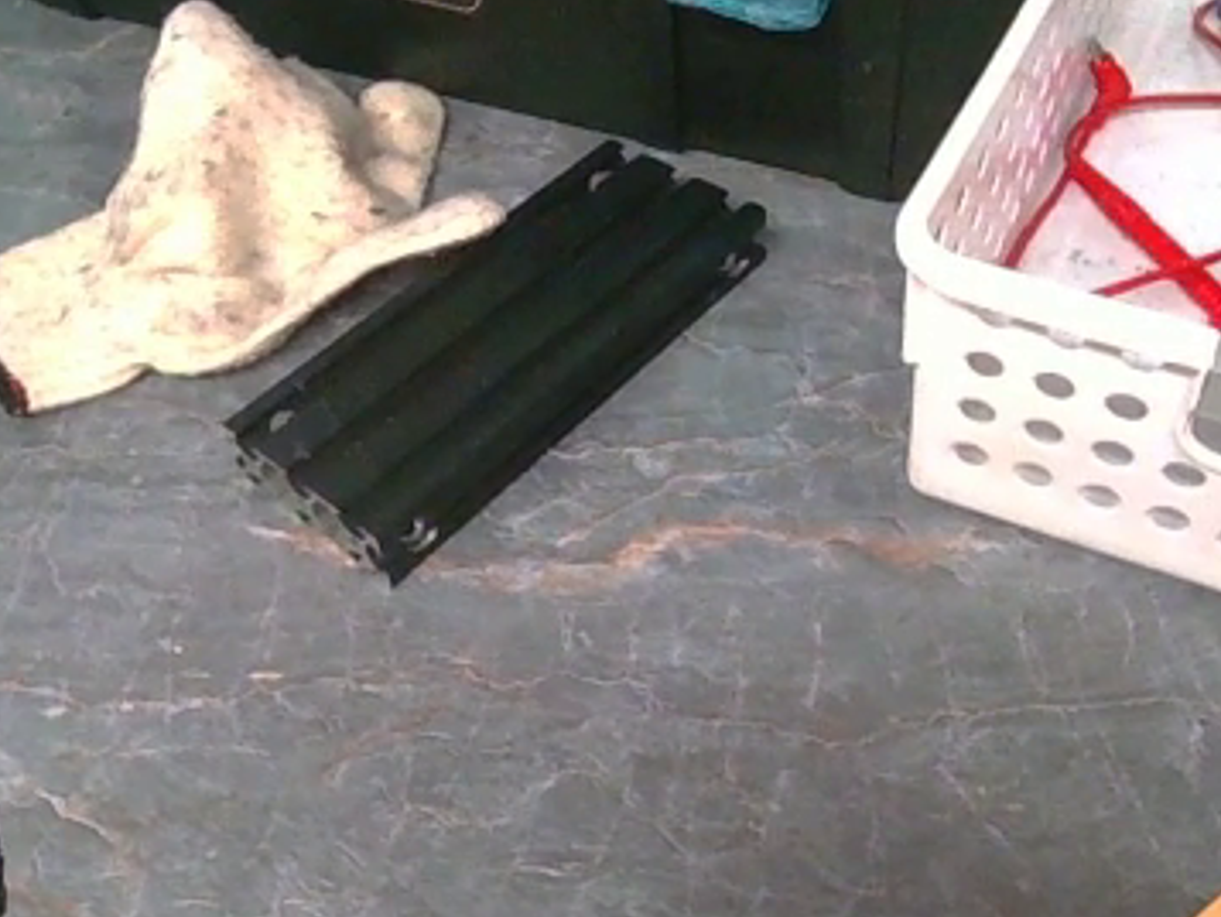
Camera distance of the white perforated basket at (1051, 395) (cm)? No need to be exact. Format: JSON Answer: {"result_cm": 27}
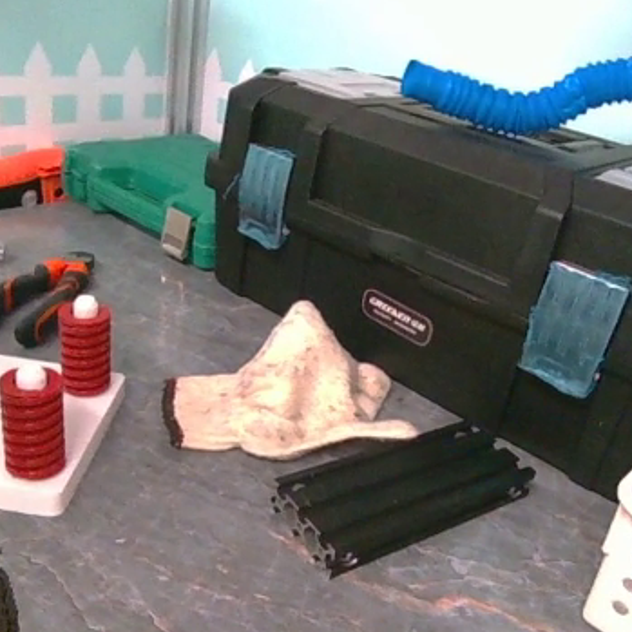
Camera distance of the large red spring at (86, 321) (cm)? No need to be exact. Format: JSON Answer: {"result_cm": 40}
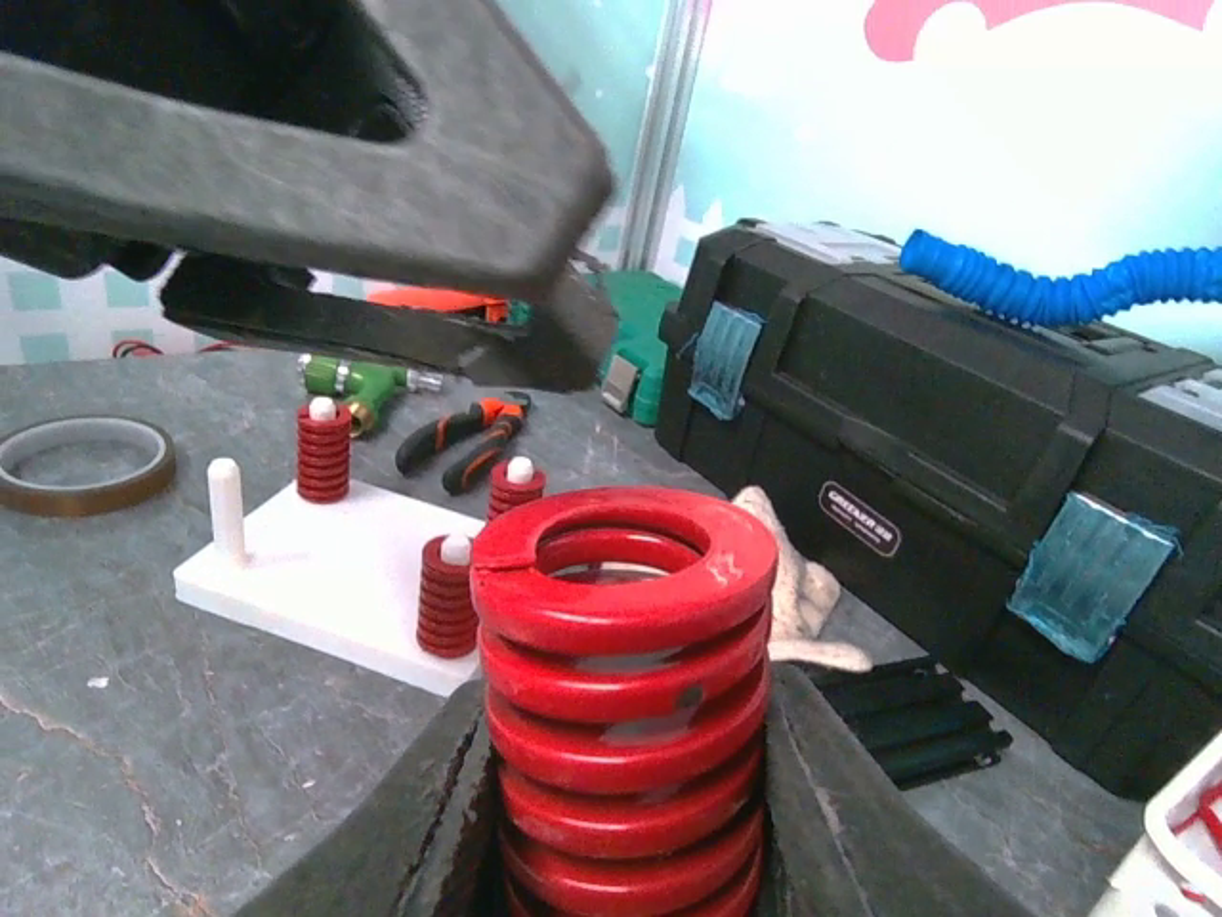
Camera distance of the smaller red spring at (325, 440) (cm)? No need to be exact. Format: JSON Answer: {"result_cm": 42}
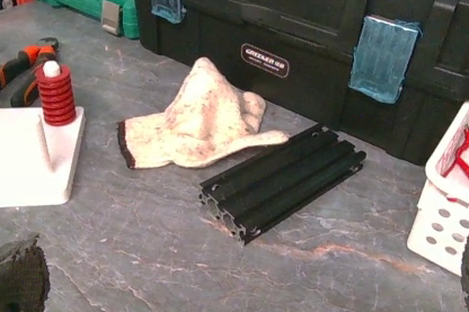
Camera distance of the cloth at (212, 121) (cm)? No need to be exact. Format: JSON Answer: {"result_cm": 41}
